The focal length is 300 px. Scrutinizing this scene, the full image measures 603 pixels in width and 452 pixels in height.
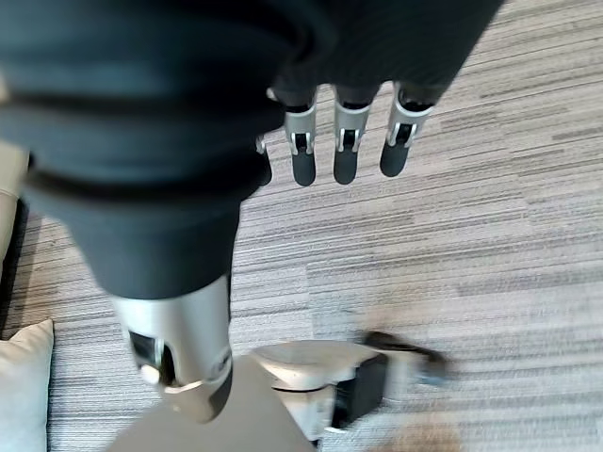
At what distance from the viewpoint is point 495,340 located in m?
0.526

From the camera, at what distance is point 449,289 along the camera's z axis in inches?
22.12

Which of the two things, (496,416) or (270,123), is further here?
(496,416)

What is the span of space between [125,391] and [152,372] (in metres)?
0.749

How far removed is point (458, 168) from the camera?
61.1 cm

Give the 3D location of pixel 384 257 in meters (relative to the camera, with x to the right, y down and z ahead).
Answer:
(0.197, 0.034, 0.603)

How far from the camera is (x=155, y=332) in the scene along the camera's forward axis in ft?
0.222

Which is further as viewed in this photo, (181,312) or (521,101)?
(521,101)

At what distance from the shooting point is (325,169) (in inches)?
26.95

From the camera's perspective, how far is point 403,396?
0.536 metres

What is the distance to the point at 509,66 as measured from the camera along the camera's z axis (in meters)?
0.637

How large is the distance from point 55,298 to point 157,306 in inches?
37.32

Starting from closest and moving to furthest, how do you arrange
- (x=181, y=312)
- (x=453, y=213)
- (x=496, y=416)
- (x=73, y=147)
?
(x=73, y=147), (x=181, y=312), (x=496, y=416), (x=453, y=213)

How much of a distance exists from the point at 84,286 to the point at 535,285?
3.297 ft

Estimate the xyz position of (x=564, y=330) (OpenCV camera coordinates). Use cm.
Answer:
(47.2, 15.4, 50.5)

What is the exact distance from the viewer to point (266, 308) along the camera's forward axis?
0.635m

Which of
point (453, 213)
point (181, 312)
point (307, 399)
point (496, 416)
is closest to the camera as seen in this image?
point (181, 312)

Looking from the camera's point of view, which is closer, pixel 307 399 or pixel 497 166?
pixel 307 399

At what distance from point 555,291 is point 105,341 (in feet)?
3.094

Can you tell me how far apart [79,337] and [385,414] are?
726 mm

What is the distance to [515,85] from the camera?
24.52 inches

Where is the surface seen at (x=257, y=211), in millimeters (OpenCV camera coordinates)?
(-71, -69, 699)

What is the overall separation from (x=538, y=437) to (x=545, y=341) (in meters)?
0.155
